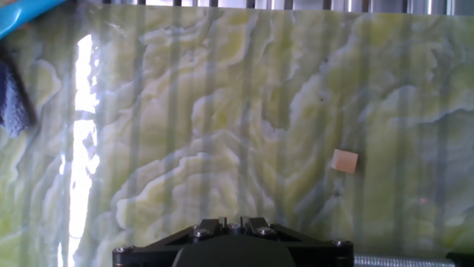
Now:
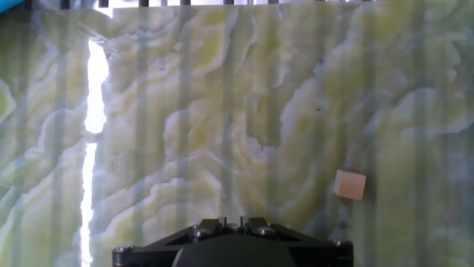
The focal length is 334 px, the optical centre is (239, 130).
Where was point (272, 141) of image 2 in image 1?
[283, 124]
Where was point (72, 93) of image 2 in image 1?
[112, 78]
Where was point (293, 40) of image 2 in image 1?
[303, 41]
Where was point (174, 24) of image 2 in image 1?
[203, 22]
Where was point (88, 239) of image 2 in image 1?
[124, 202]
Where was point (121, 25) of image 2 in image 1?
[157, 21]
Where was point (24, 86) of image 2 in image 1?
[69, 69]
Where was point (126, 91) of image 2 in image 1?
[160, 78]
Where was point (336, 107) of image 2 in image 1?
[336, 98]
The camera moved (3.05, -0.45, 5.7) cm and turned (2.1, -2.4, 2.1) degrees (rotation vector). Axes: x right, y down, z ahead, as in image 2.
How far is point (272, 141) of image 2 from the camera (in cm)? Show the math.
In image 1: (283, 124)
Lens distortion: small
With the camera's turn undone = (283, 124) rotated by (-2.1, 2.4, -2.1) degrees = (297, 134)
Disparity in x = 297 - 272 = 25 px
Pixels from centre = 297 - 239 = 58 px
Depth = (focal length * move right - pixels from centre * move ahead) / disparity = (334 * 3.05 - 58 * 5.7) / 25 = (1018.7 - 330.6) / 25 = 688.1 / 25 = 27.5 cm
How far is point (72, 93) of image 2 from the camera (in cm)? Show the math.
In image 1: (112, 78)
Lens distortion: small
With the camera's turn undone = (112, 78) rotated by (-2.1, 2.4, -2.1) degrees = (127, 95)
Disparity in x = 127 - 72 = 55 px
Pixels from centre = 127 - 239 = -112 px
Depth = (focal length * move right - pixels from centre * move ahead) / disparity = (334 * 3.05 - (-112) * 5.7) / 55 = (1018.7 - (-638.4)) / 55 = 1657.1 / 55 = 30.1 cm
